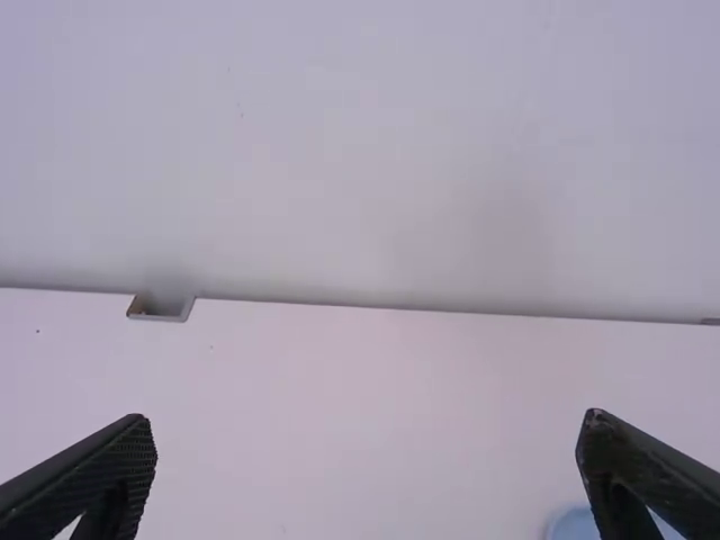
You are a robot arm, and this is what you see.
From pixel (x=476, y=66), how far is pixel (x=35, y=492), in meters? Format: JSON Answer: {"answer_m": 0.310}
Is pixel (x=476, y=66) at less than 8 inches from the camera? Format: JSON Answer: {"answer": false}
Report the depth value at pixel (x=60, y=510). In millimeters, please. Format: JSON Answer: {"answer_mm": 67}
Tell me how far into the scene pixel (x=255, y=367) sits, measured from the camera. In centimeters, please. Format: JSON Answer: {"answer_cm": 40.8}
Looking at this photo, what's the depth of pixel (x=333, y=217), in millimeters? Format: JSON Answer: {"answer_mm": 396}
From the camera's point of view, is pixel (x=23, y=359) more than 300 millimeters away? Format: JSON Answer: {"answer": true}
